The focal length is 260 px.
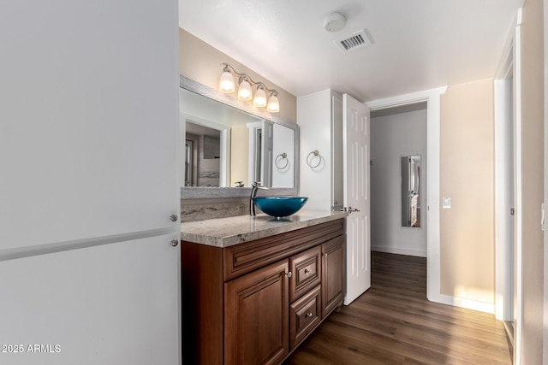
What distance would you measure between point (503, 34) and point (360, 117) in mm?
1289

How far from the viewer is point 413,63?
211 centimetres

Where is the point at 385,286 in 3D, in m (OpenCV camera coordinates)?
(1.30, 1.22, 2.99)

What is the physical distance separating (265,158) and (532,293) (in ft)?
6.29

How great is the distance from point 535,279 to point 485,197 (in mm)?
1480

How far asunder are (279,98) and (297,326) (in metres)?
2.01

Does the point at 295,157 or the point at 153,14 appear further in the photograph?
the point at 295,157

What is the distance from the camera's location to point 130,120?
0.89 m

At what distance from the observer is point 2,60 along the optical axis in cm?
64

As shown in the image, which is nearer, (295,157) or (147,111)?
(147,111)

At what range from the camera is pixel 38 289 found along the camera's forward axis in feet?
2.30

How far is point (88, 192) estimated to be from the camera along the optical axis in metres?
0.79

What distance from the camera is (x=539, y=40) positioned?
1.16 m

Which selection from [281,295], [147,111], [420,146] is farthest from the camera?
[420,146]

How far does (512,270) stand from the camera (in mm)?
2184

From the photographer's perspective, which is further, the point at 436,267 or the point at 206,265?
the point at 436,267

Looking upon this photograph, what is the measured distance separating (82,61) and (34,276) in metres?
0.63

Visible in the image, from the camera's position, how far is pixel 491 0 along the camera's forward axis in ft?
4.53

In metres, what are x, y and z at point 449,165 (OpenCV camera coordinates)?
(1.79, -0.17, 2.60)

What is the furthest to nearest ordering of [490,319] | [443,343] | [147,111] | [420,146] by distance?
[420,146]
[490,319]
[443,343]
[147,111]

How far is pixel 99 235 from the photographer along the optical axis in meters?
0.81

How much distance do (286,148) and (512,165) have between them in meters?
2.03

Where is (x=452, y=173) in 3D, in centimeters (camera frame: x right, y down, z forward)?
(181, -9, 259)
